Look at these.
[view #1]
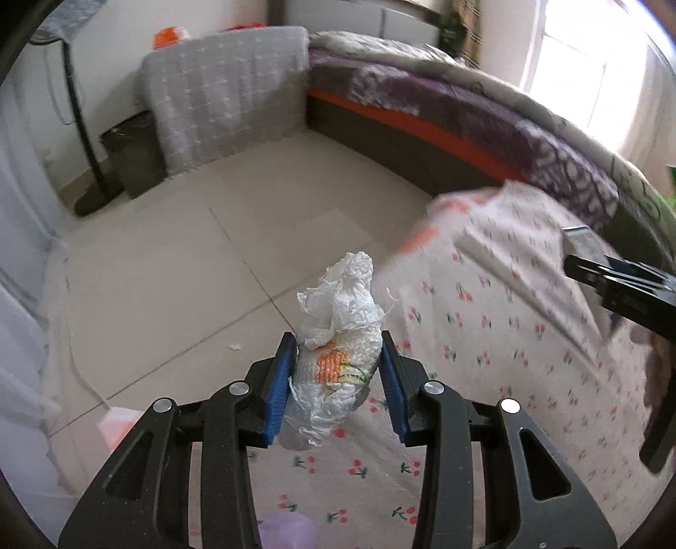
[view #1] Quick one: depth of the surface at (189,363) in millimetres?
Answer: Roughly 414 mm
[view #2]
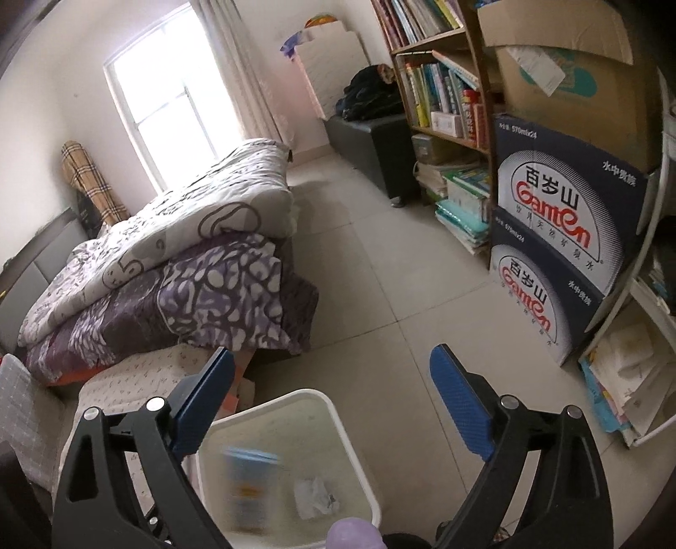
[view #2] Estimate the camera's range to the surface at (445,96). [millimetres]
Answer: Roughly 602 mm
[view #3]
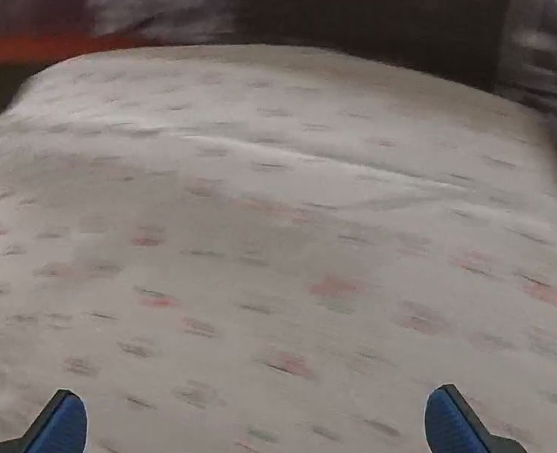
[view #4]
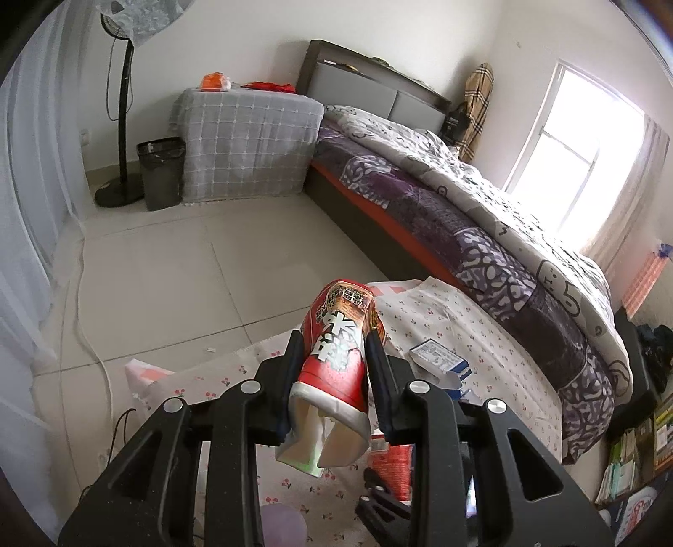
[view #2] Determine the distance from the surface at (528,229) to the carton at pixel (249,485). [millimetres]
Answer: Roughly 742 mm
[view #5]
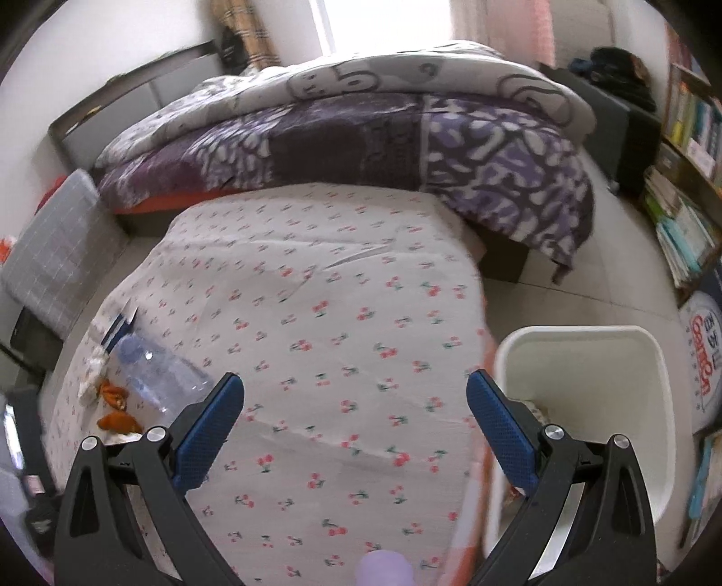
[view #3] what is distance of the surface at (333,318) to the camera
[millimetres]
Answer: Roughly 211 mm
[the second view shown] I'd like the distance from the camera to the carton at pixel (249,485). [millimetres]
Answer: Roughly 322 mm
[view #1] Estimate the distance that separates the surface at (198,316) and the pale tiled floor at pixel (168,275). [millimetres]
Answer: Roughly 160 mm
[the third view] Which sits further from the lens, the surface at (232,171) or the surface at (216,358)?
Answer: The surface at (232,171)
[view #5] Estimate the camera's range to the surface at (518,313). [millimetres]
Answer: Roughly 505 mm
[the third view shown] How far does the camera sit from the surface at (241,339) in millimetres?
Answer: Roughly 211 mm
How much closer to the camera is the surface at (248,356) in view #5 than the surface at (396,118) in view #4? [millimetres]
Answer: 1459 mm
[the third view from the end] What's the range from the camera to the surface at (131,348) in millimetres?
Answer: Roughly 215 mm
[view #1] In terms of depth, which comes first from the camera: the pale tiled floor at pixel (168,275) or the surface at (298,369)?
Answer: The surface at (298,369)
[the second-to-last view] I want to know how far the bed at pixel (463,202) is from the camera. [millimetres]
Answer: Roughly 850 mm
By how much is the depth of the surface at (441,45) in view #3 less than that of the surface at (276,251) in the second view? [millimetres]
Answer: 216 mm
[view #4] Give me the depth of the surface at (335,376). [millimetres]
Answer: Roughly 86 mm
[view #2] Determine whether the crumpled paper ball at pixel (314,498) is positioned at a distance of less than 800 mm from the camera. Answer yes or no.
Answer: Yes
